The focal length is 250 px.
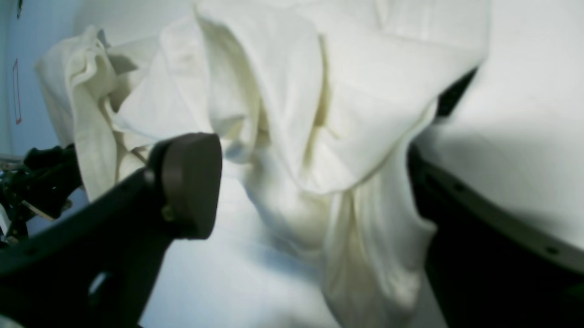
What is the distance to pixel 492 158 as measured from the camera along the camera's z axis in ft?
0.369

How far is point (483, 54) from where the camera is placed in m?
0.112

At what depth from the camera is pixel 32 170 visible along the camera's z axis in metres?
0.262

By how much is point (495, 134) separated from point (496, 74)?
0.027 meters

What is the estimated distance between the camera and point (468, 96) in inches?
4.61

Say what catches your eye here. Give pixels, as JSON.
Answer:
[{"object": "T-shirt", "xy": [273, 91]}]

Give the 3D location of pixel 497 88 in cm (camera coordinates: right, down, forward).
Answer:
(9.1, -3.4, 11.0)

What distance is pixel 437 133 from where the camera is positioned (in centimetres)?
12.5

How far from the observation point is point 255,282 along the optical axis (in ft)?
0.648

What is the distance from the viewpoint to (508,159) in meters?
0.110

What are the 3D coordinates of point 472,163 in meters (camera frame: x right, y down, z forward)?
(0.084, -0.001, 0.117)

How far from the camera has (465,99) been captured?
0.118 metres
